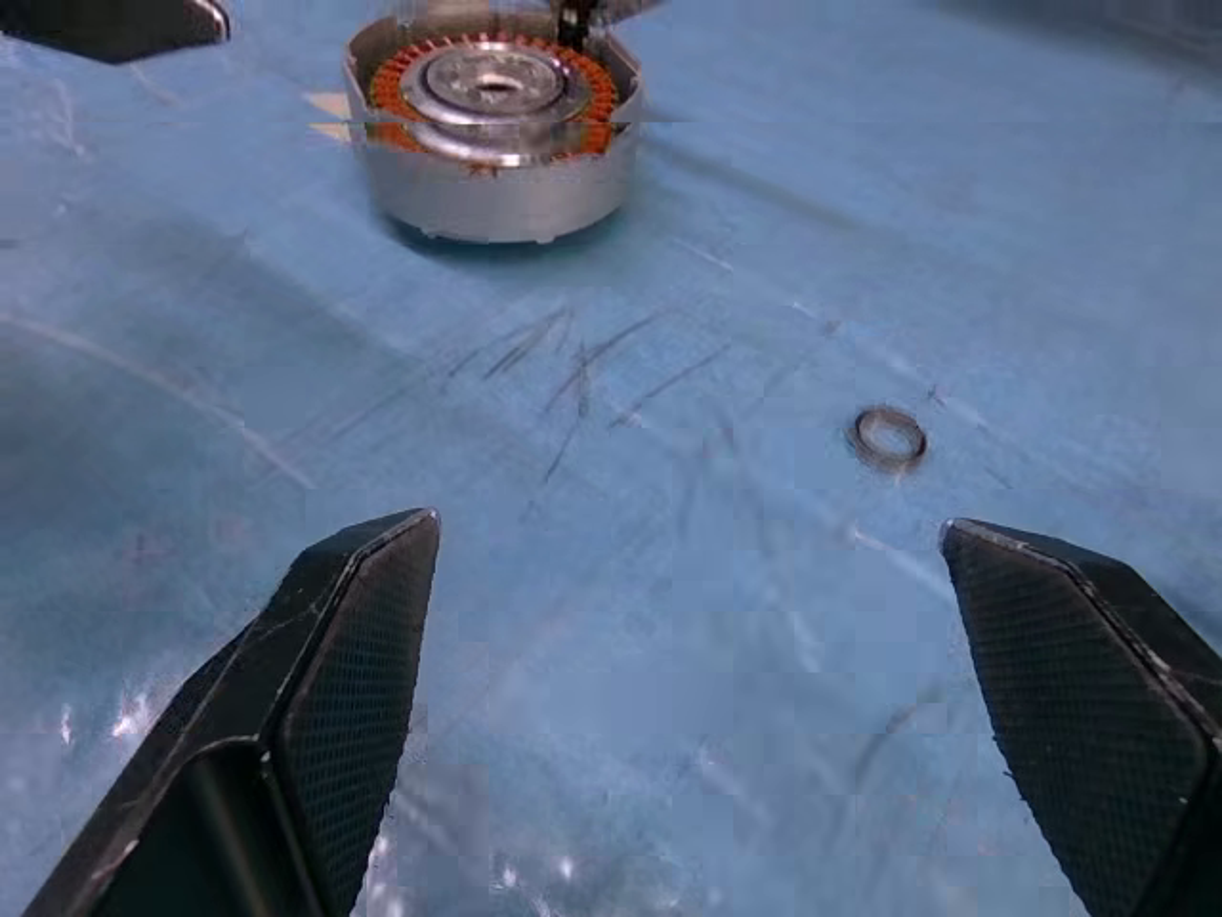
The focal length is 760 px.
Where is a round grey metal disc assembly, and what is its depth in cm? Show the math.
Location: (499, 170)
Endpoints: (352, 115), (637, 136)
Size in the image = sqrt((637 - 352)^2 + (136 - 115)^2) = 286 px
Physical size ≈ 8.4 cm
Depth = focal length * physical size / size in the image = 760 * 8.4 / 286 = 22.3 cm
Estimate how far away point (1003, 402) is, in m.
0.197
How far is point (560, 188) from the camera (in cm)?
21.9
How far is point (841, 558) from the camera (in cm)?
16.4
